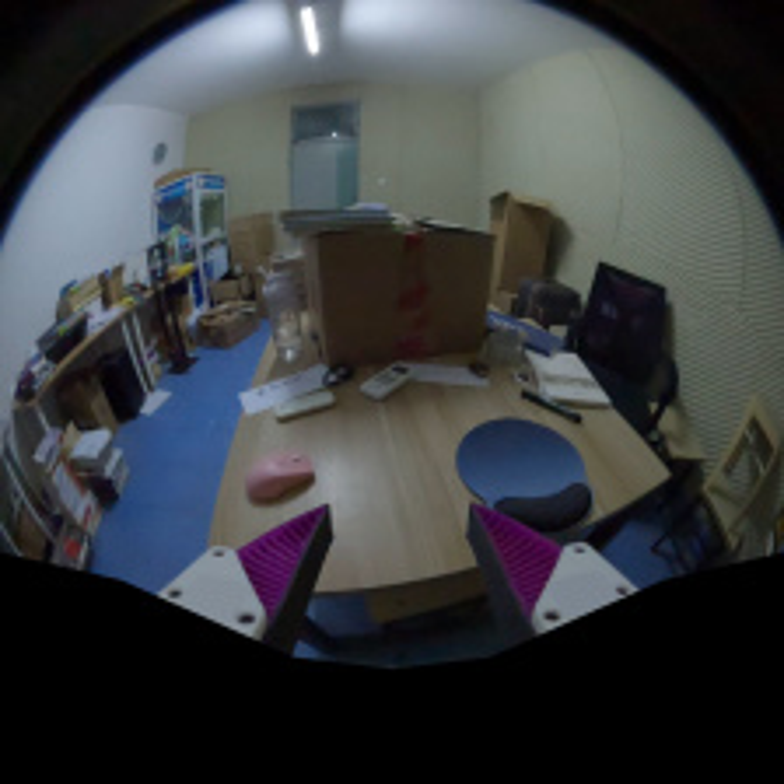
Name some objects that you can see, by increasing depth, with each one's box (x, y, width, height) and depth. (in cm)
- pink computer mouse: [245, 452, 70, 52]; 41.6 cm
- blue mouse pad: [455, 416, 133, 92]; 46.7 cm
- white remote control: [273, 388, 63, 32]; 56.7 cm
- cardboard box: [304, 231, 190, 137]; 63.9 cm
- white paper sheet: [238, 364, 91, 52]; 64.1 cm
- open notebook: [525, 350, 87, 56]; 64.7 cm
- white remote control: [360, 364, 53, 35]; 65.3 cm
- clear plastic bottle: [262, 270, 39, 90]; 67.0 cm
- white paper sheet: [406, 364, 84, 24]; 69.9 cm
- black office chair: [564, 262, 115, 179]; 124.4 cm
- white paper sheet: [140, 388, 32, 28]; 183.5 cm
- cardboard box: [490, 192, 63, 102]; 194.2 cm
- cardboard box: [200, 301, 59, 45]; 240.3 cm
- cardboard box: [228, 214, 48, 59]; 275.7 cm
- cardboard box: [210, 273, 46, 31]; 283.6 cm

